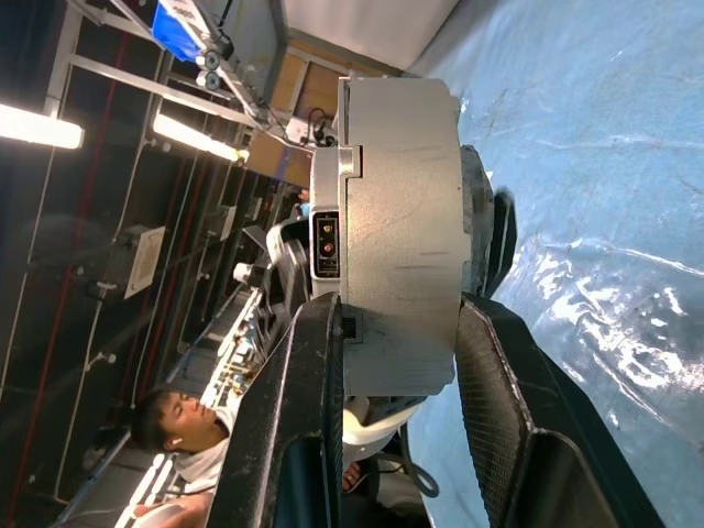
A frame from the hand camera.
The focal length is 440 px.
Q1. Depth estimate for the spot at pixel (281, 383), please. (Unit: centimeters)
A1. 6.8 cm.

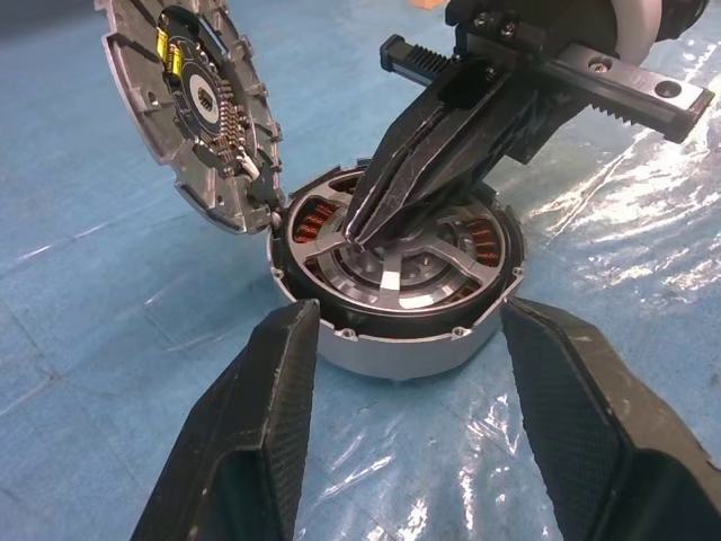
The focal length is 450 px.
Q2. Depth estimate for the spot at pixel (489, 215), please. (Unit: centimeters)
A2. 15.8 cm.

